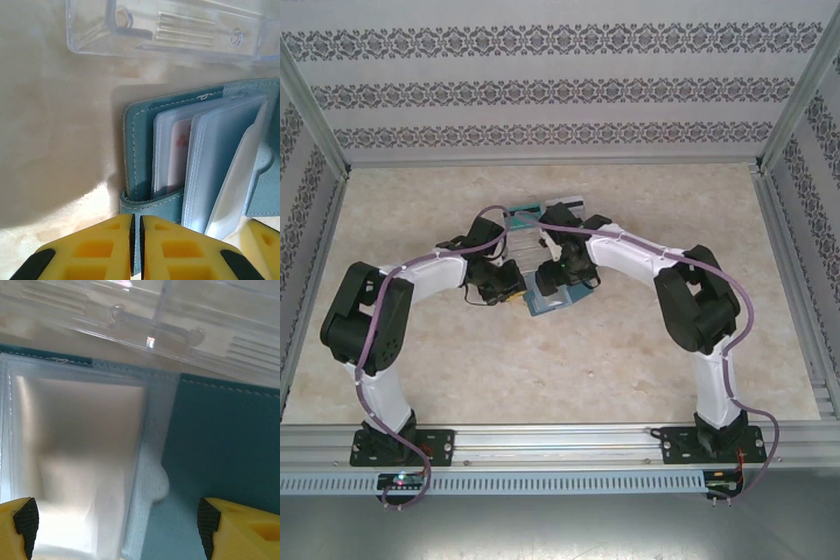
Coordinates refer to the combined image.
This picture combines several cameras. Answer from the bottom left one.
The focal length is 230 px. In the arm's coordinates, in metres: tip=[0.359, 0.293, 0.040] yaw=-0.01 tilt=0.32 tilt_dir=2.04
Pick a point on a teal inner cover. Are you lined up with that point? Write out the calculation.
Teal inner cover: at (239, 449)
Going straight down, the gripper lands at: (123, 491)
Offset right in the image ≈ 0.050 m
Offset up in the image ≈ 0.023 m
Image right, in the arm's axes = (cos(yaw), sin(yaw)) = (cos(-0.01), sin(-0.01)) = (1.000, -0.010)
Image up, in the arm's axes = (-sin(yaw), cos(yaw)) = (0.010, 1.000)
Move = offset right * image right + offset up * image up = 0.050 * (1.000, -0.010) + 0.023 * (0.010, 1.000) = (0.050, 0.022) m
New position = tip + move = (0.359, 0.293) + (0.050, 0.022) = (0.409, 0.315) m
Length of the move = sqrt(0.050^2 + 0.022^2) = 0.055 m
Lined up (within 0.02 m)? 0.055 >= 0.02, so no
